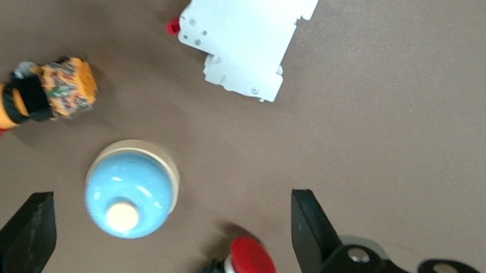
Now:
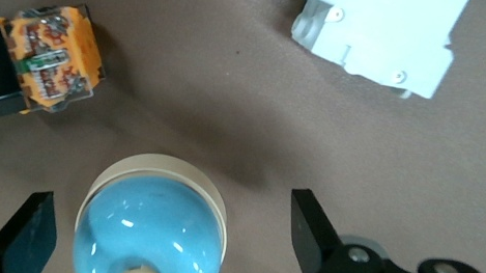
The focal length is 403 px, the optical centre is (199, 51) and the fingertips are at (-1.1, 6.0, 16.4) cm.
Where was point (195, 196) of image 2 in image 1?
[156, 163]
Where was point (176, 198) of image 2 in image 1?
[144, 164]
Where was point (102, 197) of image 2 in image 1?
[101, 165]
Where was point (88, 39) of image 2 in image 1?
[87, 75]
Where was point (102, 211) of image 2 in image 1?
[101, 172]
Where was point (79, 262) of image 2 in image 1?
[88, 200]
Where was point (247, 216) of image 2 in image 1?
[190, 175]
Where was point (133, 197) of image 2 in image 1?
[119, 164]
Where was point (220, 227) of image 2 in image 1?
[171, 181]
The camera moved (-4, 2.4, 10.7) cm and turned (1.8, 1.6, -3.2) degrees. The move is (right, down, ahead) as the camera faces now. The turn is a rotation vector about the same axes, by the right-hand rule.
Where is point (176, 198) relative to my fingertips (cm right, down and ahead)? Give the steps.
Same point in image 1: (144, 164)
Lens distortion: small
With the camera's turn undone = (144, 164) rotated by (-1.8, -1.6, 3.2) degrees = (125, 175)
Disparity in x = 125 - 176 = -51 px
Pixels from centre = 125 - 199 = -74 px
Depth = (focal length × move right - pixels from centre × move ahead) / disparity = (403 × (-4) - (-74) × 10.7) / (-51) = (-1612 - (-791.8)) / (-51) = -820.2 / (-51) = 16.1 cm
Right of the camera = (x - centre x) × depth / focal length = (176 - 199) × 16.1 / 403 = -0.9 cm
Down from the camera = (y - centre y) × depth / focal length = (198 - 51) × 16.1 / 403 = 5.9 cm
From the fingertips = (right, down, depth) - fingertips = (-0.9, 5.9, 16.1) - (-1.1, 6.0, 16.4) = (0.2, -0.1, -0.3) cm
Between the fingers? yes
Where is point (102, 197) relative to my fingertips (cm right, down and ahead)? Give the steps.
Same point in image 1: (101, 165)
Lens distortion: small
With the camera's turn undone = (101, 165) rotated by (-1.8, -1.6, 3.2) degrees = (81, 174)
Disparity in y = 174 - 197 = -23 px
Pixels from centre = 174 - 51 = 123 px
Depth = (focal length × move down - pixels from centre × move ahead) / disparity = (403 × 2.4 - 123 × 10.7) / (-23) = (967.2 - 1316.1) / (-23) = -348.9 / (-23) = 15.2 cm
Right of the camera = (x - centre x) × depth / focal length = (102 - 199) × 15.2 / 403 = -3.7 cm
Down from the camera = (y - centre y) × depth / focal length = (197 - 51) × 15.2 / 403 = 5.5 cm
From the fingertips = (right, down, depth) - fingertips = (-3.7, 5.5, 15.2) - (-1.1, 6.0, 16.4) = (-2.6, -0.5, -1.2) cm
Between the fingers? maybe
